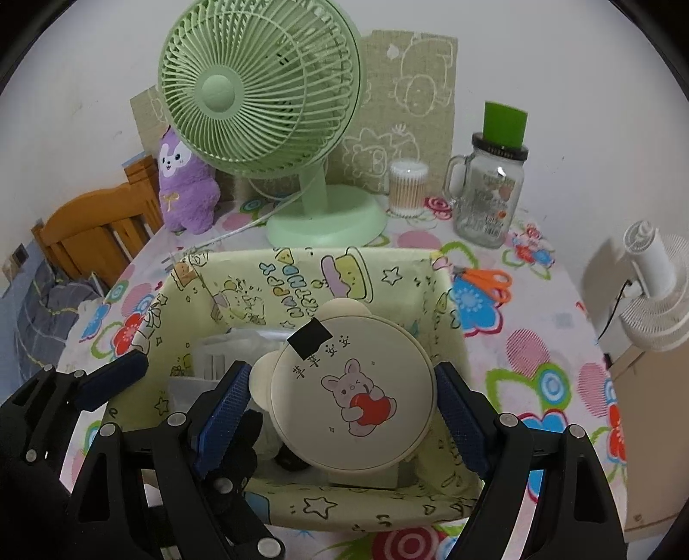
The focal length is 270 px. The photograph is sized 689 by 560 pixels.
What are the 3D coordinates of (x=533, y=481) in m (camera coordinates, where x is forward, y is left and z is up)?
(0.127, -0.151, -0.147)

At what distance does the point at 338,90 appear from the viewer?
158 mm

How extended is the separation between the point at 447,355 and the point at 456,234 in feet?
0.86

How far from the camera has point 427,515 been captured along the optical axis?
6.9 cm

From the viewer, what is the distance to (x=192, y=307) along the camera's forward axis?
0.616 ft

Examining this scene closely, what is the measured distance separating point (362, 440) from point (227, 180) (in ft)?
1.61

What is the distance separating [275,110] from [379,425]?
0.22 metres

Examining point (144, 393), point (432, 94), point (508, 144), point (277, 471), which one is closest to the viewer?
point (144, 393)

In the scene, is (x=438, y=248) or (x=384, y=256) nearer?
(x=384, y=256)

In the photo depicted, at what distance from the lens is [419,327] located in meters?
0.18

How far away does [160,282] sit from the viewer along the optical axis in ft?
1.05

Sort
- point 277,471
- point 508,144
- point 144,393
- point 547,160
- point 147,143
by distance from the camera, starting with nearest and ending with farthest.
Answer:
point 144,393, point 277,471, point 508,144, point 547,160, point 147,143

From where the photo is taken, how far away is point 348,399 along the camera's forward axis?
0.10m

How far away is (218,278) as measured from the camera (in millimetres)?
190

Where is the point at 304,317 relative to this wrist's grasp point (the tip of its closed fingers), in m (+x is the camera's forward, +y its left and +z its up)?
(0.083, 0.032, 0.019)

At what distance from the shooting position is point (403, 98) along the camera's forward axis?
0.31m

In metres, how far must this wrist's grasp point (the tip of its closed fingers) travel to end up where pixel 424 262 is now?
0.09

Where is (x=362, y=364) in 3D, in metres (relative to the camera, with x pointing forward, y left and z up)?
(0.111, -0.009, -0.030)

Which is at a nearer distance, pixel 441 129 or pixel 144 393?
pixel 144 393

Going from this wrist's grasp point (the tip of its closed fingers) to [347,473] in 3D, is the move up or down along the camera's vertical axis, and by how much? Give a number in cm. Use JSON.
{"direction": "down", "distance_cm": 3.3}

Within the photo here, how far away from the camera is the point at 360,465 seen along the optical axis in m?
0.09

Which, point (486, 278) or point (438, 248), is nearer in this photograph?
point (486, 278)

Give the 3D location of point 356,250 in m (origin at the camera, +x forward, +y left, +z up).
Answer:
(0.169, -0.009, 0.028)

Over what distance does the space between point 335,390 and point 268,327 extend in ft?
0.45

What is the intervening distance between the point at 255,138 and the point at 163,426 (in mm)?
214

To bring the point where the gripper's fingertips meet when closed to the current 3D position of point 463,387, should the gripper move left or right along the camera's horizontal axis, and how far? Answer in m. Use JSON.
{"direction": "right", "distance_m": 0.045}

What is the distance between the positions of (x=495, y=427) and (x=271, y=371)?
92 millimetres
